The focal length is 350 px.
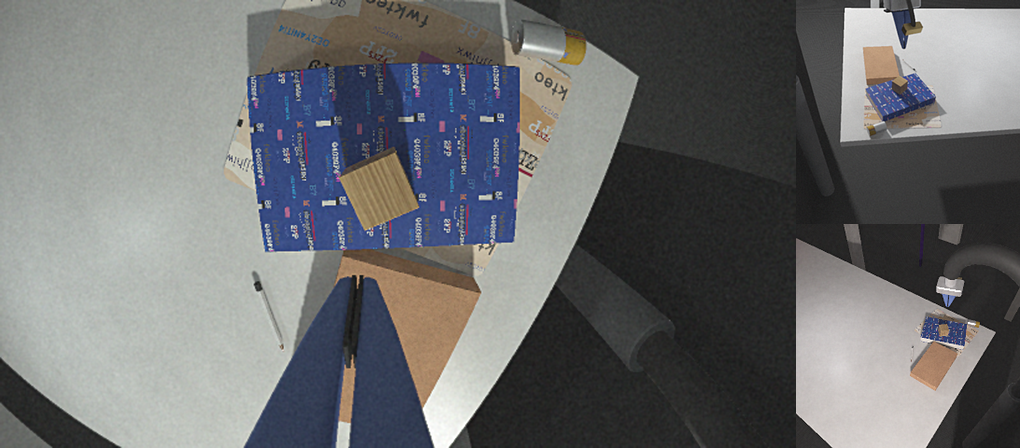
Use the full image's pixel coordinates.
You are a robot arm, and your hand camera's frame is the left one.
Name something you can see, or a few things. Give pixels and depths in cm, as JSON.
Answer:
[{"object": "battery", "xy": [547, 42], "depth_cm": 24.2}, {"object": "book", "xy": [373, 116], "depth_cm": 25.9}, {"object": "pencil", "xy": [269, 314], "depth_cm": 34.1}, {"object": "box", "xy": [415, 312], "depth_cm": 31.5}, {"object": "cube", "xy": [379, 188], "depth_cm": 23.4}]

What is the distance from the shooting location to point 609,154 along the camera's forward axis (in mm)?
306

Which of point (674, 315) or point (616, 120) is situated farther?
point (674, 315)

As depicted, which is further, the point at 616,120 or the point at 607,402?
the point at 607,402

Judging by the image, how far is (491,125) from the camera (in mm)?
263

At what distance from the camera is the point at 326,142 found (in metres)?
0.263

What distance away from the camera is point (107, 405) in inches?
16.10

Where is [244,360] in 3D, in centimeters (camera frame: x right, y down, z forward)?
(-18.5, 16.4, 36.8)

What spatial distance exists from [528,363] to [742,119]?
1.905 meters

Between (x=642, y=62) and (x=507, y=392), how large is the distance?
141.4cm

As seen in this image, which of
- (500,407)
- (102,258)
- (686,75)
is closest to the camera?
(102,258)

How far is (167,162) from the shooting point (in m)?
0.293

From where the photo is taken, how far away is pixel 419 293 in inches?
12.14

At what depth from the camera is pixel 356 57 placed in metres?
0.273

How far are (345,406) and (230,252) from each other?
21.1 centimetres

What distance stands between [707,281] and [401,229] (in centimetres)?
48.4

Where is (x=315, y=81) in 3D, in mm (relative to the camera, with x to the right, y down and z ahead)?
(-64, -111, 248)

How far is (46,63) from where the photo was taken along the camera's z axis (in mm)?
241
